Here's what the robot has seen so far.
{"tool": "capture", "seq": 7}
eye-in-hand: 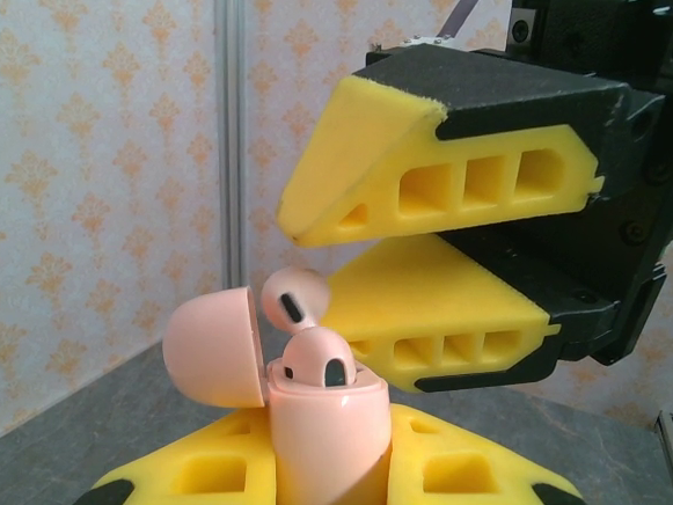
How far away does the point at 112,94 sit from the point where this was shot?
591 millimetres
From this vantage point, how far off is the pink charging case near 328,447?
65 millimetres
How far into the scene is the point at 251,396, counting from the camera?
68 millimetres
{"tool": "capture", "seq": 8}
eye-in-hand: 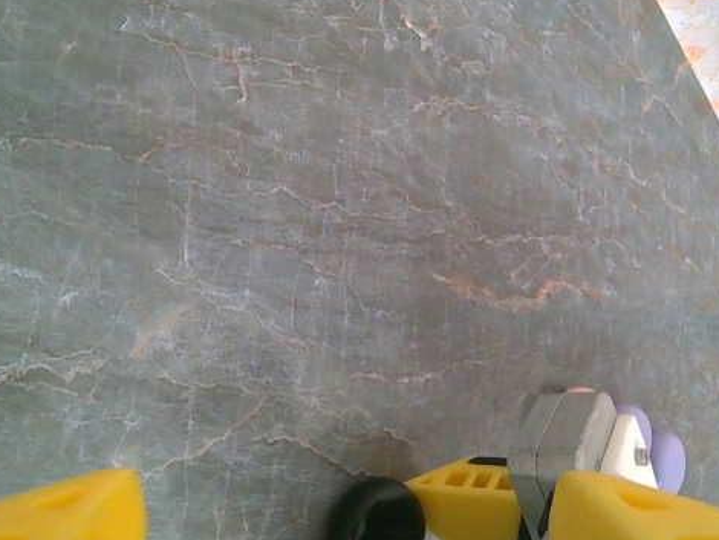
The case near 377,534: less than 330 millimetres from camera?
yes
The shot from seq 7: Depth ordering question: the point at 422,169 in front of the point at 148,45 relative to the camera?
yes
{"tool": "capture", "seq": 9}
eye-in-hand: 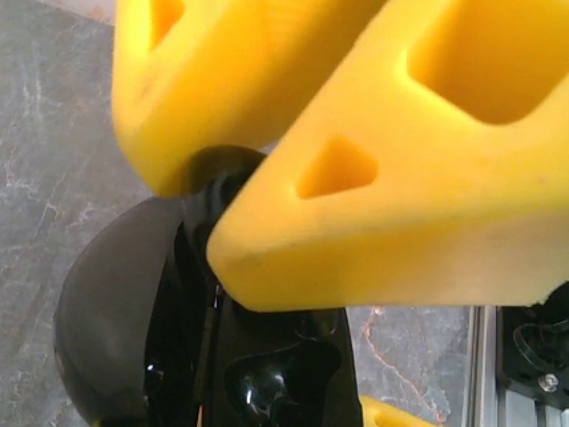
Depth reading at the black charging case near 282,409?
63 millimetres
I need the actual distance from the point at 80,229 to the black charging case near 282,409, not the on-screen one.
394 millimetres
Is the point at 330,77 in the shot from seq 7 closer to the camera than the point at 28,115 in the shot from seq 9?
no
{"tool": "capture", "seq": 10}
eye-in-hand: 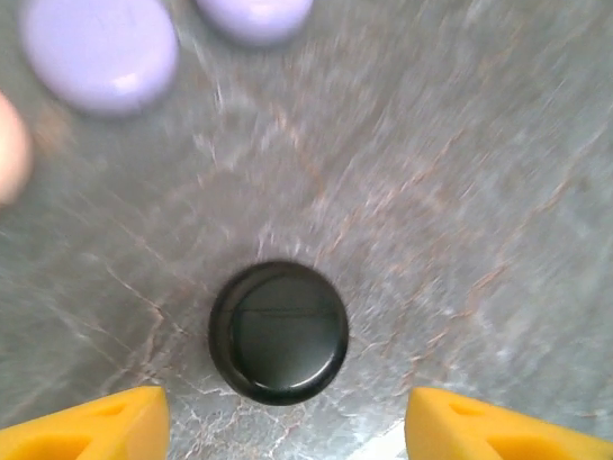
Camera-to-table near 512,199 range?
211 millimetres
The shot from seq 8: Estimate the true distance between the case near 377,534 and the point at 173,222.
151 millimetres
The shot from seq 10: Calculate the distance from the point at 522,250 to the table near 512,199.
24 millimetres
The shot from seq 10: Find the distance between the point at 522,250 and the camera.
208 millimetres
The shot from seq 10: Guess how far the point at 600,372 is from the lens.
209 millimetres
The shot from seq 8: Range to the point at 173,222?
212 millimetres
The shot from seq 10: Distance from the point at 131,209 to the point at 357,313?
93 millimetres
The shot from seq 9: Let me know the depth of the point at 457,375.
387 millimetres
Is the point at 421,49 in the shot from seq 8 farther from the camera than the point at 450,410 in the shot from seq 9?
no
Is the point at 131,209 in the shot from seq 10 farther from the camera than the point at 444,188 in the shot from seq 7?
yes
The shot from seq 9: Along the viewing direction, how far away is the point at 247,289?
52 millimetres
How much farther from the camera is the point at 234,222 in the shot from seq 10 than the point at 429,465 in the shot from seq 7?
100 millimetres
